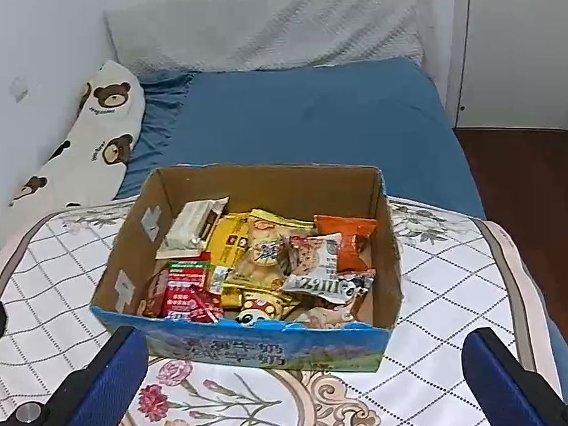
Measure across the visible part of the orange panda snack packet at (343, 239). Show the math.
Actual span ≈ 7.5 cm
Edges: (341, 273), (345, 217)
Span in the image = √((345 − 341)² + (273 − 217)²) = 56 px
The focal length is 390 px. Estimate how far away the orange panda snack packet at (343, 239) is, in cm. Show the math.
Depth = focal length × actual span ÷ span in the image = 390 × 7.5 ÷ 56 = 52.2 cm
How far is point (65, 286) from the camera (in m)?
0.505
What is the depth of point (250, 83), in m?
1.568
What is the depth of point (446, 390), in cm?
40.0
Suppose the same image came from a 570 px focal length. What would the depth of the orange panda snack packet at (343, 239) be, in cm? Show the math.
Depth = focal length × actual span ÷ span in the image = 570 × 7.5 ÷ 56 = 76.3 cm
